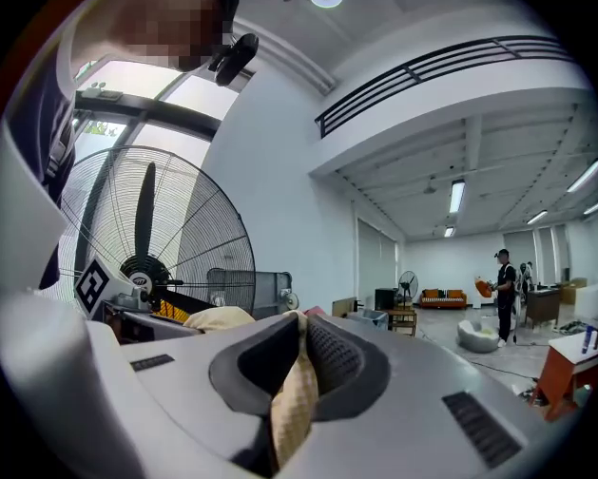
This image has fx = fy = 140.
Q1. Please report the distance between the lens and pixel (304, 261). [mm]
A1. 1631 millimeters

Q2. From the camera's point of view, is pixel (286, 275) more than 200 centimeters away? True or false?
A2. false

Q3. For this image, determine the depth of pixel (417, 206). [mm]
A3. 2823 millimeters

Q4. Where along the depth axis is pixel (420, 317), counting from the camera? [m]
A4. 3.298 meters

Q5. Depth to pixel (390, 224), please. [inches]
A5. 148.1 inches

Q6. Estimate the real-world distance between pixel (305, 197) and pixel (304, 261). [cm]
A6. 80.8 centimeters

